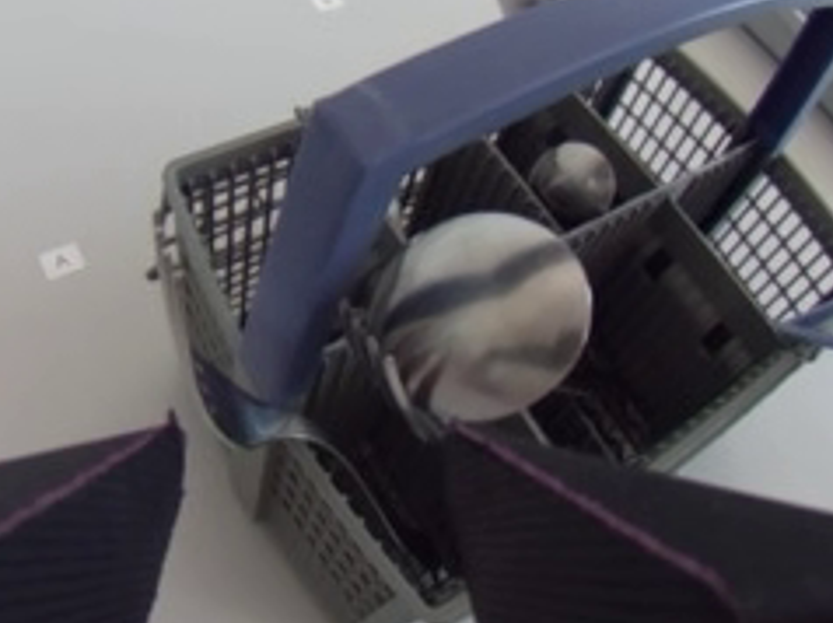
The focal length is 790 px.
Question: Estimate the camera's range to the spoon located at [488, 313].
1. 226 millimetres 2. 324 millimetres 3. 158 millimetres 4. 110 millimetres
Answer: 3

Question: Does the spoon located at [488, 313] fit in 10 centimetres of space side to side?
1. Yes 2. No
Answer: 1

